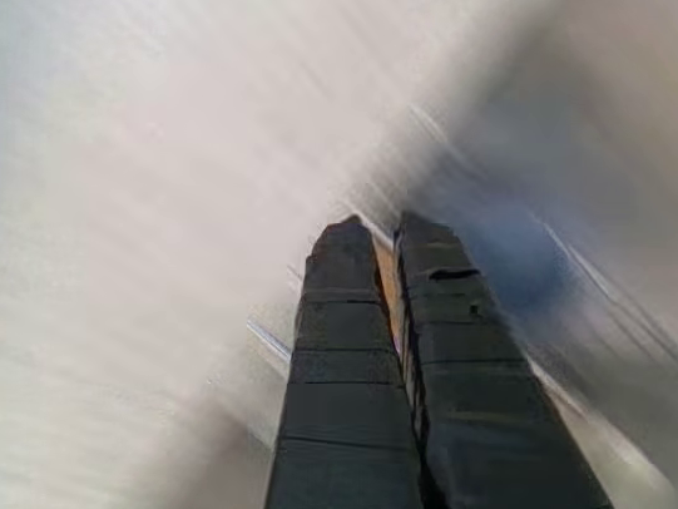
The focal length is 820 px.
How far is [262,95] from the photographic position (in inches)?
9.81

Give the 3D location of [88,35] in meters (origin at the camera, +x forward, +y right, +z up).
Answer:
(0.235, -0.072, 0.063)

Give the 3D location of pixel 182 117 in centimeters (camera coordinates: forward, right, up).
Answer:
(24.2, -4.6, 4.0)

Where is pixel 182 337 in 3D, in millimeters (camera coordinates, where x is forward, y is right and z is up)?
(235, -46, -24)

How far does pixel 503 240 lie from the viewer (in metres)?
0.590

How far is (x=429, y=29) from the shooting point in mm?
262

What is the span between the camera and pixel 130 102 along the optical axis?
23.7cm

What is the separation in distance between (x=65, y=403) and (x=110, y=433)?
15 mm

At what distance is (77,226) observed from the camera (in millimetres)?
230

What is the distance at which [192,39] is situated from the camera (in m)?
0.244

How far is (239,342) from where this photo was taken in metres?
0.239

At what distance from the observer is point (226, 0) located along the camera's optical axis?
0.248 m

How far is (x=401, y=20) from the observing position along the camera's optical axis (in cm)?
26.0
